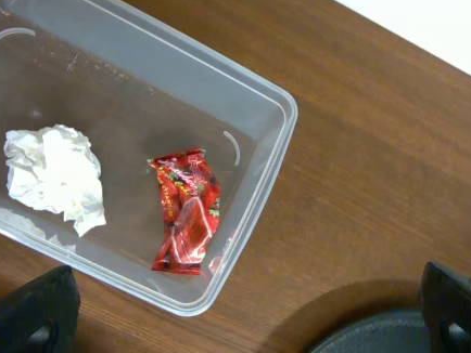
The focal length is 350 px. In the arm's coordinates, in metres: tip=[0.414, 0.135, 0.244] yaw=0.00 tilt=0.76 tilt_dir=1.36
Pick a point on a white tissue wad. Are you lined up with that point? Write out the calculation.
White tissue wad: at (53, 183)
Spot straight below the gripper: (198, 267)
Gap right in the picture ≈ -0.126 m
Gap up in the picture ≈ 0.066 m
Picture right, in the arm's axes = (cos(yaw), sin(yaw)) = (cos(0.00), sin(0.00)) = (1.000, 0.000)
Picture up, in the arm's axes = (-sin(yaw), cos(yaw)) = (0.000, 1.000)
Move = gap right × picture right + gap up × picture up = -0.126 × (1.000, 0.000) + 0.066 × (0.000, 1.000) = (-0.126, 0.066) m
Goal = tip + move = (0.414, 0.135) + (-0.126, 0.066) = (0.288, 0.201) m
Distance to move = √((-0.126)² + 0.066²) = 0.142 m
Lined up (within 0.02 m)? 0.142 ≥ 0.02, so no
